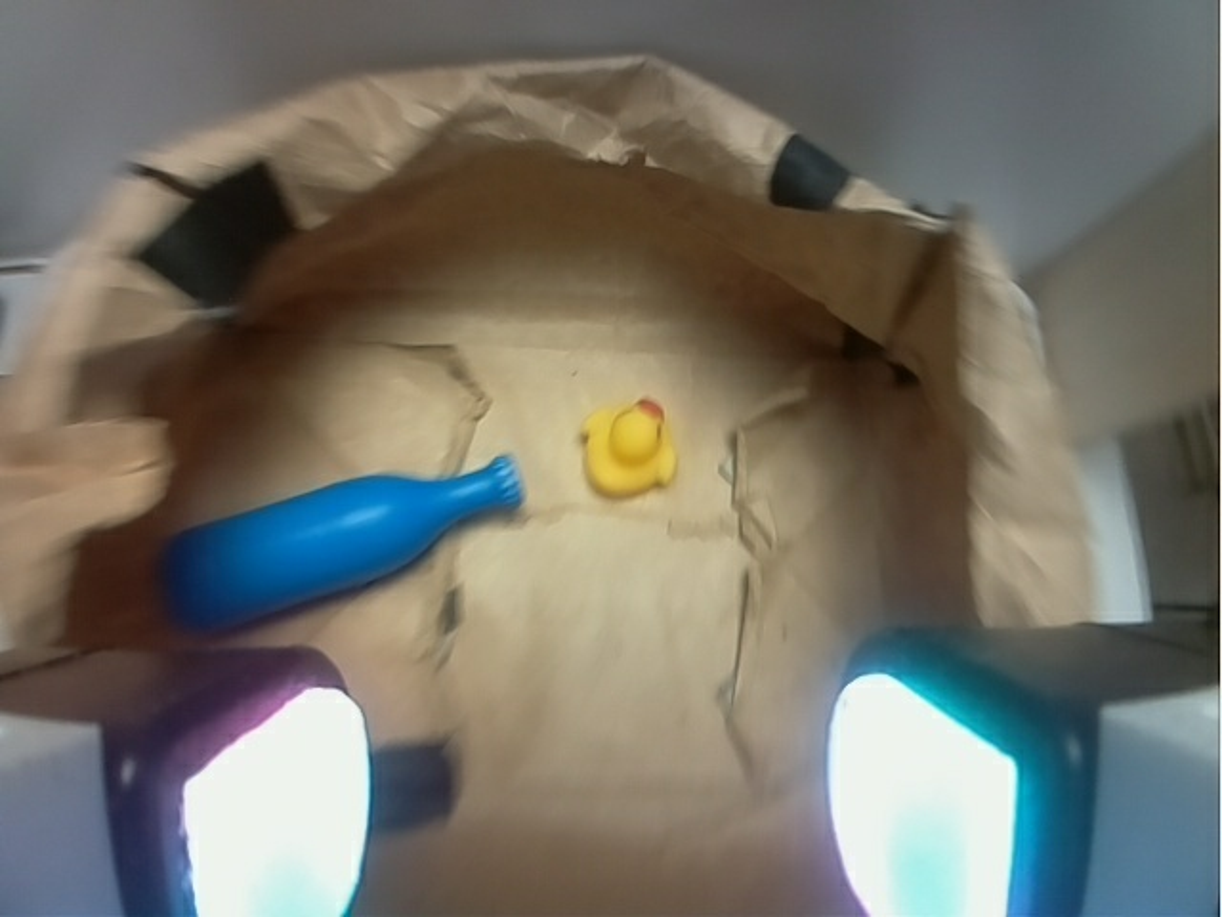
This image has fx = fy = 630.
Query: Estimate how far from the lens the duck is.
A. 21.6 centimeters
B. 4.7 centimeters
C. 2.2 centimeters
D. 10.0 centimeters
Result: A
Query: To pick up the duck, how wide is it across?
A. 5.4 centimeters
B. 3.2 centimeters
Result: B
